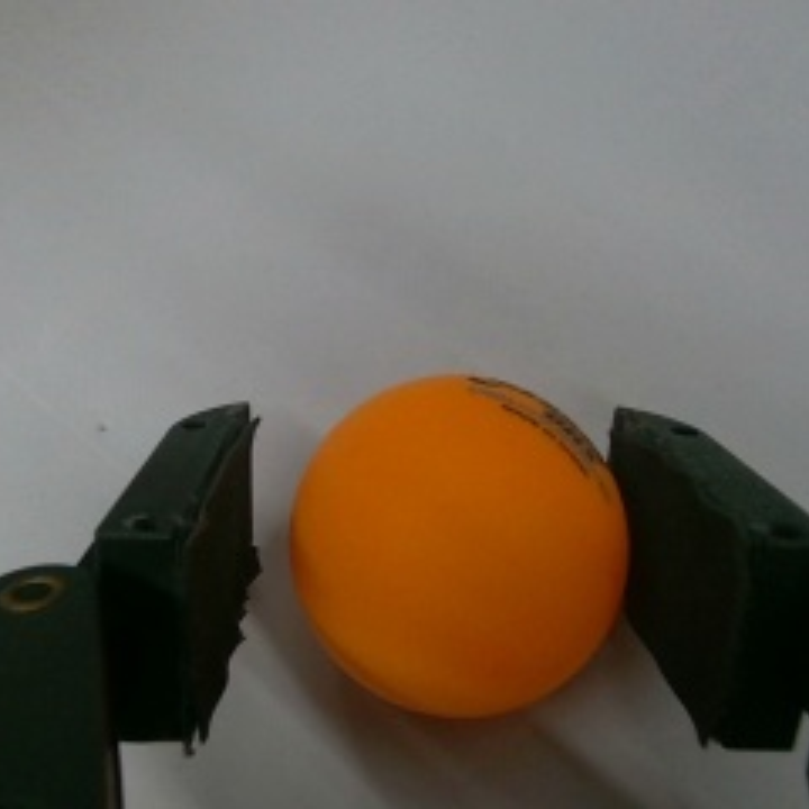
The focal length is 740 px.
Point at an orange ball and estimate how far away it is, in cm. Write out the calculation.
Pixel: (460, 547)
Edges: (460, 375), (460, 716)
Span in pixels = 716 - 375 = 341 px
Physical span ≈ 3.9 cm
Depth = focal length × physical span / span in pixels = 740 × 3.9 / 341 = 8.5 cm
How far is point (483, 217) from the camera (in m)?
0.14
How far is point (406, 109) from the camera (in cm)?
15.3
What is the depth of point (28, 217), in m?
0.15
